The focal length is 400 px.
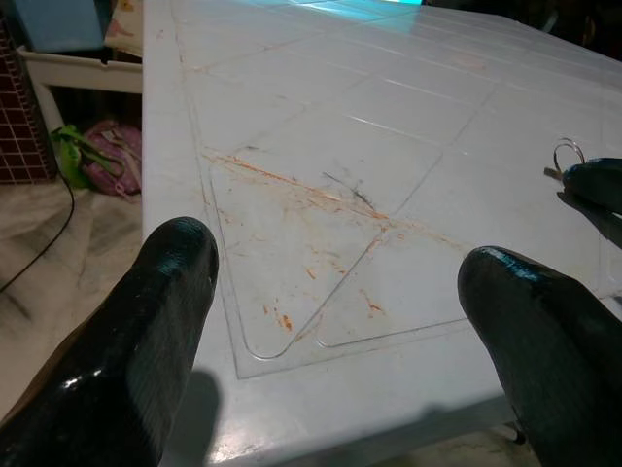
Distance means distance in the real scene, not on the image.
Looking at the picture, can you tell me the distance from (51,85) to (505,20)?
1.118m

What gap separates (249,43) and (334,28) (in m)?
0.159

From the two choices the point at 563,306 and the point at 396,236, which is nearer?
the point at 563,306

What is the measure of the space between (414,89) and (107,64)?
37.75 inches

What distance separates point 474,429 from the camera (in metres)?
0.165

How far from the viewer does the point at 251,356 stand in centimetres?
14.6

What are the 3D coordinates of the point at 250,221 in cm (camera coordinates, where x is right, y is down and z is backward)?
(-3.3, -0.6, -20.1)

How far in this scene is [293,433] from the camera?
128mm

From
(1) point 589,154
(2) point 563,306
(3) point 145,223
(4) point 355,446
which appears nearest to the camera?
(2) point 563,306

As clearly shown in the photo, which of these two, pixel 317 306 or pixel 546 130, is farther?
pixel 546 130

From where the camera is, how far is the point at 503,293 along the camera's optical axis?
0.280 feet

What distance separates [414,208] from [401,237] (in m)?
0.030

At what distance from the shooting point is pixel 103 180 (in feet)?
3.677

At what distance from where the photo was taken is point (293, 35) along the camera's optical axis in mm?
469

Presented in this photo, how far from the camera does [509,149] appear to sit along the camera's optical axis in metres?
0.316

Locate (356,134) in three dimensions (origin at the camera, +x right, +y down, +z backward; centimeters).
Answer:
(3.1, -7.3, -29.2)

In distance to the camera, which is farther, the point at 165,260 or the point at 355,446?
the point at 355,446

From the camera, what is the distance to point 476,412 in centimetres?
15.4

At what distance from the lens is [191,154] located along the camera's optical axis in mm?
240

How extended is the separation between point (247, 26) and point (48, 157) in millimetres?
958

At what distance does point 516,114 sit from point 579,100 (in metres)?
0.129

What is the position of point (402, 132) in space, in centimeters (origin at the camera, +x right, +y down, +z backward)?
(6.9, -7.8, -30.7)

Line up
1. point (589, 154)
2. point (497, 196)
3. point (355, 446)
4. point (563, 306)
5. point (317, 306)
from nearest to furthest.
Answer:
point (563, 306) < point (355, 446) < point (317, 306) < point (497, 196) < point (589, 154)
